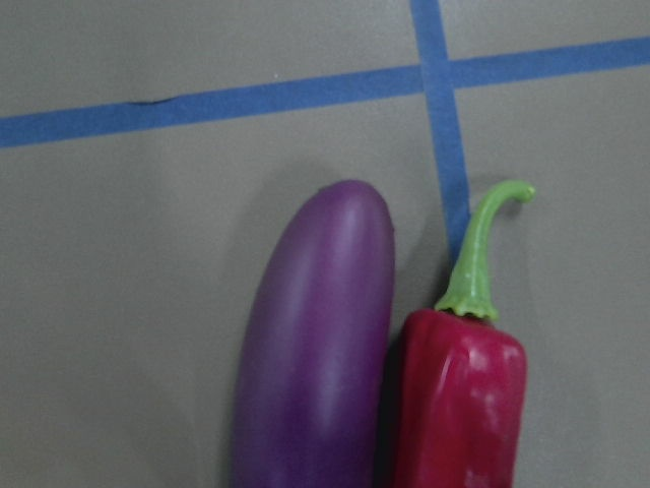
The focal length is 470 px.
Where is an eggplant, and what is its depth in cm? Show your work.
Location: (317, 332)
Opposite edges: (247, 328), (385, 344)
Span in pixels = sqrt((385 - 247)^2 + (344 - 328)^2) = 139 px
Physical span: about 3.8 cm
Distance from the camera = focal length * physical span / span in pixels = 470 * 3.8 / 139 = 12.8 cm
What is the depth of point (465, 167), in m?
0.16
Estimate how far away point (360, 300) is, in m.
0.12
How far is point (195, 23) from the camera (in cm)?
15.6
